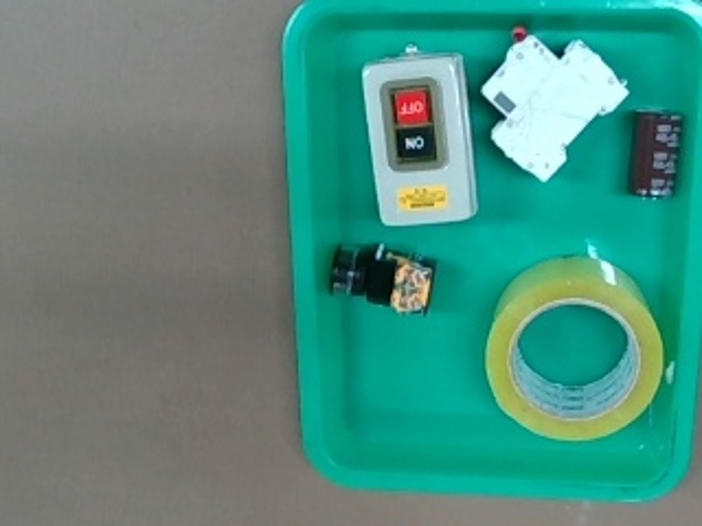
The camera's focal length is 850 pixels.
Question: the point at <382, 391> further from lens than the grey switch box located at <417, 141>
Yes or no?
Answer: yes

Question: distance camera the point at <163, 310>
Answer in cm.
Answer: approximately 62.0 cm

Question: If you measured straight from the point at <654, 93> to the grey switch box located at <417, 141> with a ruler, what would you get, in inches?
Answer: approximately 6.0 in

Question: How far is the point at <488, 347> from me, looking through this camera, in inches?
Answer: approximately 20.8 in

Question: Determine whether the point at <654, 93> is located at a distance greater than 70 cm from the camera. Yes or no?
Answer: no

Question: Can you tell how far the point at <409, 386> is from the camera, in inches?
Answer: approximately 23.5 in

